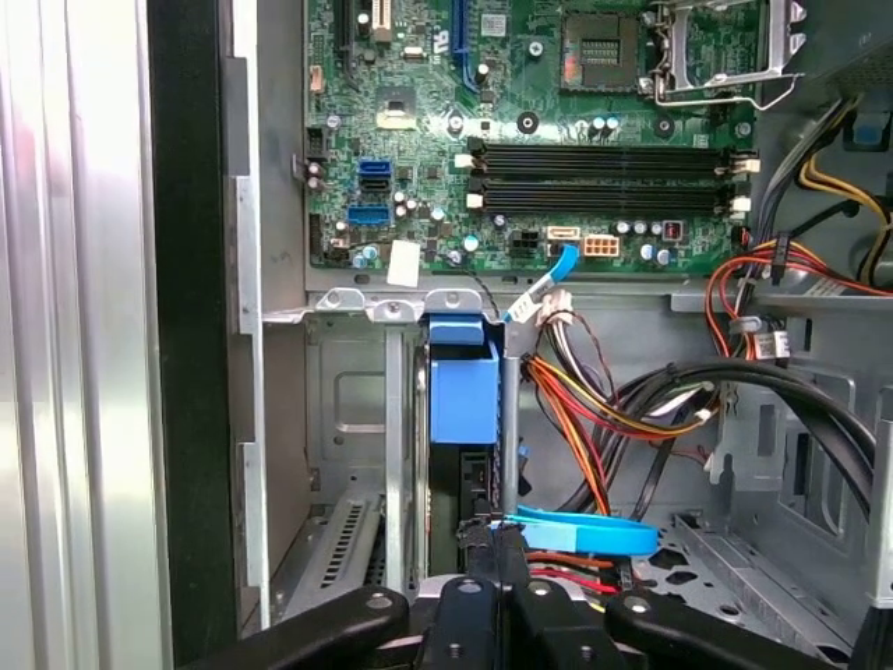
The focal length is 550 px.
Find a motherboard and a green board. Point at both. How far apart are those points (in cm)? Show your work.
Motherboard: pixel (491, 133), depth: about 30.3 cm
Green board: pixel (522, 83), depth: about 30.1 cm
Difference across the image: about 3.2 cm
Depth difference = 30.3 - 30.1 = 0.2 cm
Straight-line distance = sqrt(difference across the image^2 + depth difference^2) = sqrt(3.2^2 + 0.2^2) = 3.2 cm
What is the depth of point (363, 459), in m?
0.332
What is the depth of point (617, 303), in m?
0.322
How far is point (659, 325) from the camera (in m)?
0.325
